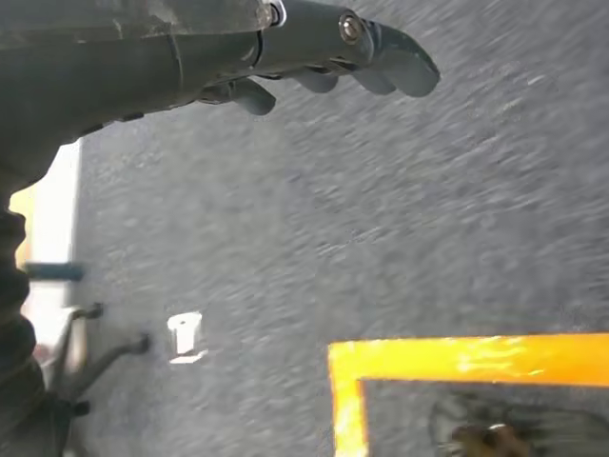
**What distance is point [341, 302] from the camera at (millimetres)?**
About 892 mm.

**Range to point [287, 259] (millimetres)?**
Somewhere near 999 mm.

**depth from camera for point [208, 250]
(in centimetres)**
Estimated at 118.4 cm.

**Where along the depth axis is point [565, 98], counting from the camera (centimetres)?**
It's roughly 59.8 cm from the lens.

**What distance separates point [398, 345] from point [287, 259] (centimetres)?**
34.0 cm

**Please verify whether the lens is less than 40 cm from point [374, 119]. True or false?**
false

